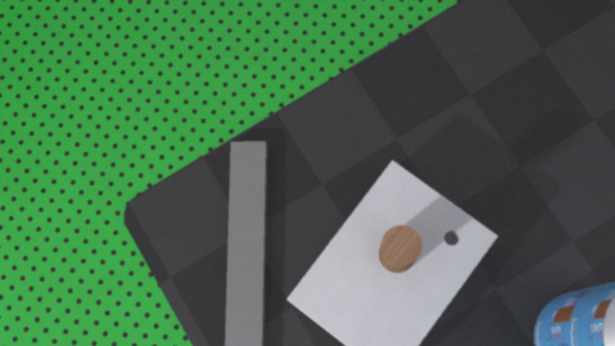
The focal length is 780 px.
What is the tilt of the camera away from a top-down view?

13°

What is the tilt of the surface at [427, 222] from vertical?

90°

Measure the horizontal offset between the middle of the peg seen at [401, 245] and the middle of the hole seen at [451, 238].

0.03 m

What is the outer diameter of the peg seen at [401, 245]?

0.02 m

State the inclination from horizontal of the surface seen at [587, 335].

90°

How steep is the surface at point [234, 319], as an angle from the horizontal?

0°

